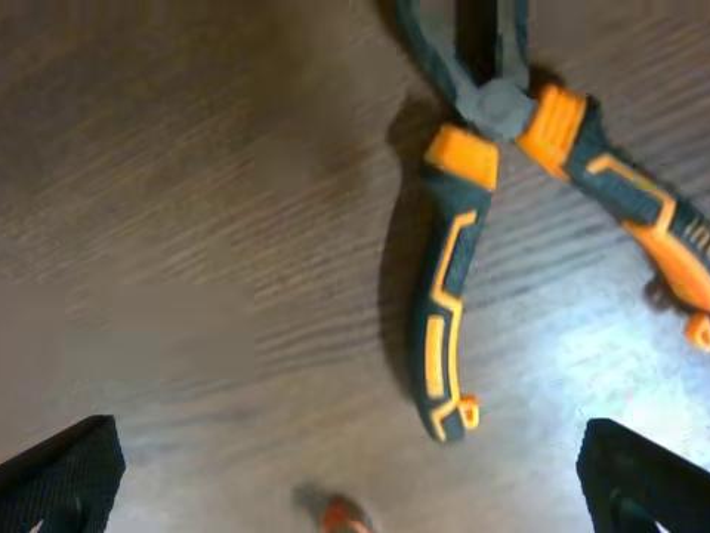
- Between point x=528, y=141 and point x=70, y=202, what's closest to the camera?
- Point x=528, y=141
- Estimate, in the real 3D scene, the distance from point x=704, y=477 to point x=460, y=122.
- 0.101 m
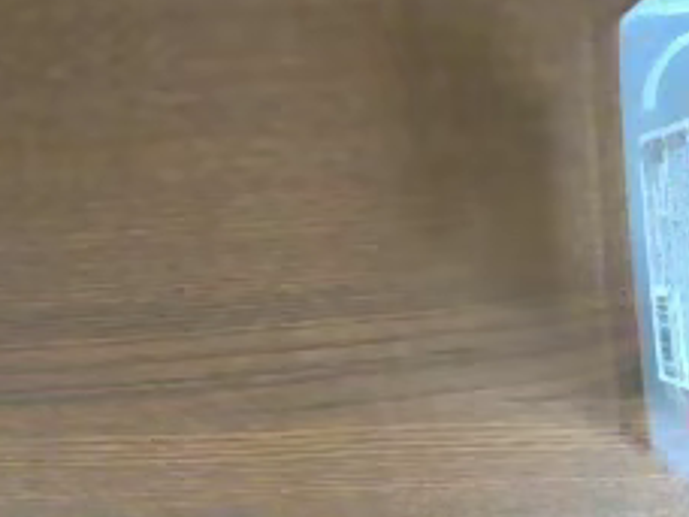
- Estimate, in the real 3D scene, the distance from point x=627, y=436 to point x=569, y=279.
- 0.059 m
